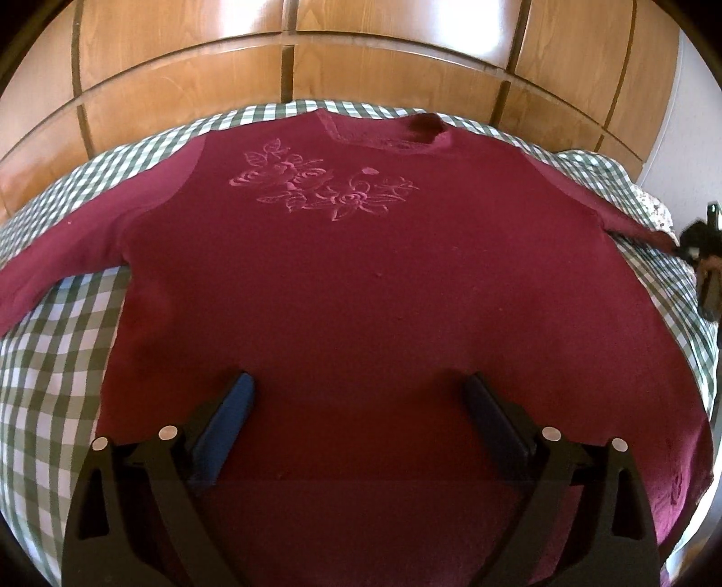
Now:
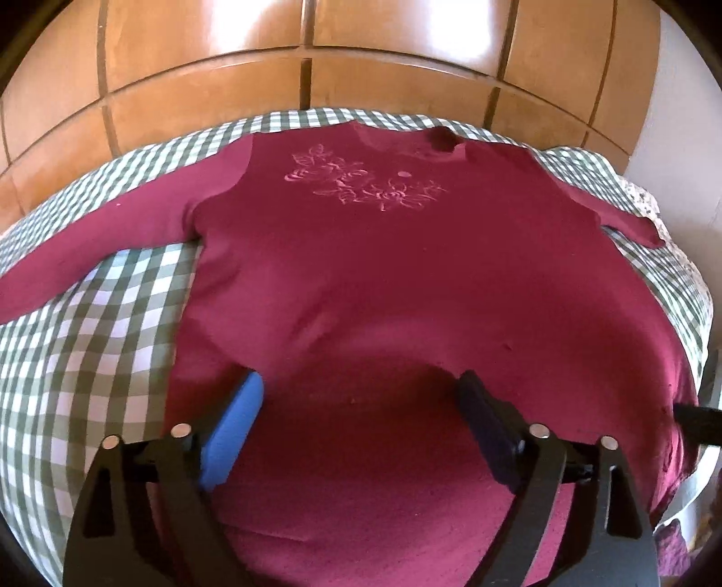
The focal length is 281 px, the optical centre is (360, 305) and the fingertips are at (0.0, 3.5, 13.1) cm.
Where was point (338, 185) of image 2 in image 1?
[287, 188]
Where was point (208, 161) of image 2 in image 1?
[159, 167]
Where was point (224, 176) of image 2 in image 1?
[170, 183]
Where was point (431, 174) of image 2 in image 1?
[402, 169]
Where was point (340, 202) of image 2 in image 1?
[286, 210]
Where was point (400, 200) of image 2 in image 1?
[359, 204]
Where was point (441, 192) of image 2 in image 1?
[412, 190]
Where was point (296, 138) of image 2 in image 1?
[251, 133]
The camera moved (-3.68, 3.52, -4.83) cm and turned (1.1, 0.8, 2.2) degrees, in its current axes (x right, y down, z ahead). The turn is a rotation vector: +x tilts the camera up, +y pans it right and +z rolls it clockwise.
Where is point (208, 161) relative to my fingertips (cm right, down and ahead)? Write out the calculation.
In image 1: (159, 167)
Lens distortion: too large to triangulate
Depth by eye ≈ 21.4 cm
Right of the camera ≈ -14.6 cm
Down from the camera ≈ -13.8 cm
Offset = (right, down, depth) - fingertips = (-14.6, -13.8, 21.4) - (0.0, 3.5, 13.1) = (-14.6, -17.3, 8.3) cm
Between the fingers? no
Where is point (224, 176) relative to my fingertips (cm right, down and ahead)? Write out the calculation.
In image 1: (170, 183)
Lens distortion: too large to triangulate
Depth by eye ≈ 21.1 cm
Right of the camera ≈ -12.1 cm
Down from the camera ≈ -11.5 cm
Offset = (right, down, depth) - fingertips = (-12.1, -11.5, 21.1) - (0.0, 3.5, 13.1) = (-12.1, -15.0, 8.0) cm
Between the fingers? no
